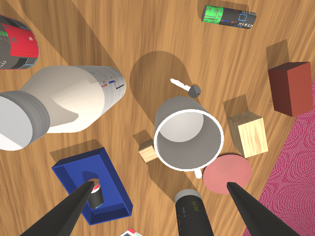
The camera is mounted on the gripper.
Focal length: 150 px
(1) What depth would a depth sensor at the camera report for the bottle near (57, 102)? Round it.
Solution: About 9 cm from the camera.
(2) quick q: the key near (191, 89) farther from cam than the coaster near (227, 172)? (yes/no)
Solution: no
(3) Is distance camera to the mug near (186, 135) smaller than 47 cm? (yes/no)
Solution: yes
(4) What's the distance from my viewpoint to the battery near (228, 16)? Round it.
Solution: Somewhere near 19 cm.
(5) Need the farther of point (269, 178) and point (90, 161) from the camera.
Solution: That's point (269, 178).
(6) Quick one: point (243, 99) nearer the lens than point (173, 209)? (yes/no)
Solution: yes
